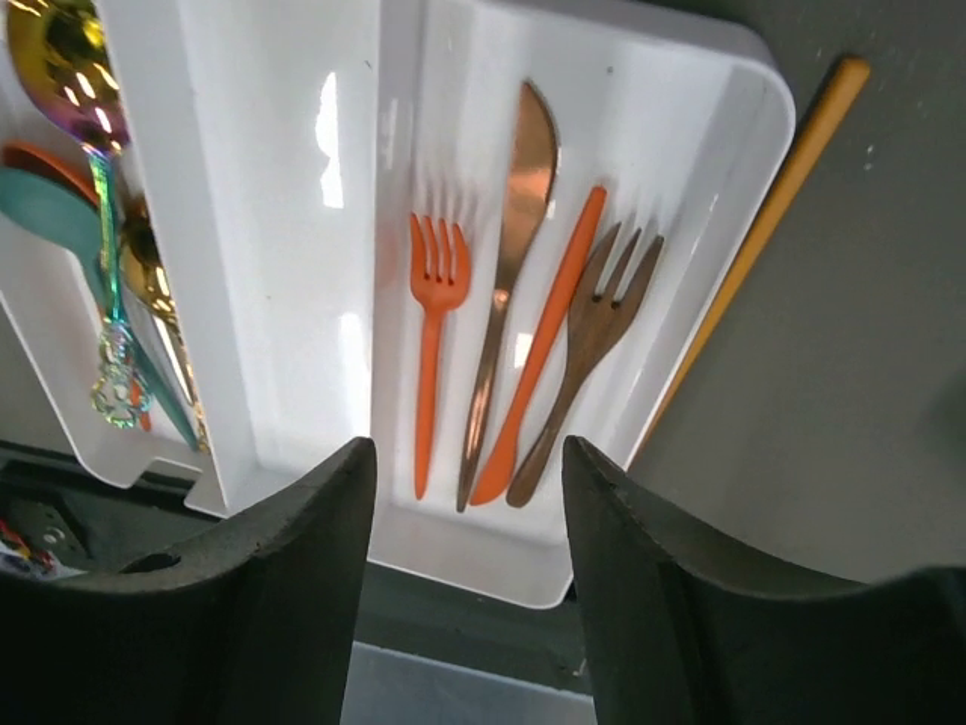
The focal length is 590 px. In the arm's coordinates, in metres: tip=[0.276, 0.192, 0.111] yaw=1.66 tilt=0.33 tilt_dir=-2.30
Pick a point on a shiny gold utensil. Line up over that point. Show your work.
Shiny gold utensil: pixel (535, 142)
Where the gripper would land: (528, 278)
Error right in the image ≈ 0.000 m
Error up in the image ≈ 0.051 m
Image right, in the arm's axes = (cos(yaw), sin(yaw)) = (cos(1.66), sin(1.66)) = (-0.089, 0.996)
Image up, in the arm's axes = (-sin(yaw), cos(yaw)) = (-0.996, -0.089)
Move = error right · image right + error up · image up = 0.000 · (-0.089, 0.996) + 0.051 · (-0.996, -0.089) = (-0.051, -0.005) m
Target = tip + move = (0.276, 0.192) + (-0.051, -0.005) = (0.225, 0.187) m
Distance to move = √((-0.051)² + (-0.005)²) = 0.051 m
Lined up before the move (within 0.02 m)? 0.051 ≥ 0.02, so no
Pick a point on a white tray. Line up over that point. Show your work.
White tray: pixel (293, 121)
Where the gripper would land: (528, 278)
Error right in the image ≈ -0.085 m
Error up in the image ≈ 0.053 m
Image right, in the arm's axes = (cos(yaw), sin(yaw)) = (cos(1.66), sin(1.66)) = (-0.089, 0.996)
Image up, in the arm's axes = (-sin(yaw), cos(yaw)) = (-0.996, -0.089)
Move = error right · image right + error up · image up = -0.085 · (-0.089, 0.996) + 0.053 · (-0.996, -0.089) = (-0.045, -0.089) m
Target = tip + move = (0.276, 0.192) + (-0.045, -0.089) = (0.231, 0.103) m
Distance to move = √((-0.045)² + (-0.089)²) = 0.100 m
Lined up before the move (within 0.02 m)? 0.100 ≥ 0.02, so no
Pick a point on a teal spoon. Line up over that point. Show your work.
Teal spoon: pixel (35, 203)
Where the gripper would land: (528, 278)
Error right in the image ≈ -0.193 m
Error up in the image ≈ 0.019 m
Image right, in the arm's axes = (cos(yaw), sin(yaw)) = (cos(1.66), sin(1.66)) = (-0.089, 0.996)
Image up, in the arm's axes = (-sin(yaw), cos(yaw)) = (-0.996, -0.089)
Move = error right · image right + error up · image up = -0.193 · (-0.089, 0.996) + 0.019 · (-0.996, -0.089) = (-0.002, -0.194) m
Target = tip + move = (0.276, 0.192) + (-0.002, -0.194) = (0.274, -0.002) m
Distance to move = √((-0.002)² + (-0.194)²) = 0.194 m
Lined up before the move (within 0.02 m)? 0.194 ≥ 0.02, so no
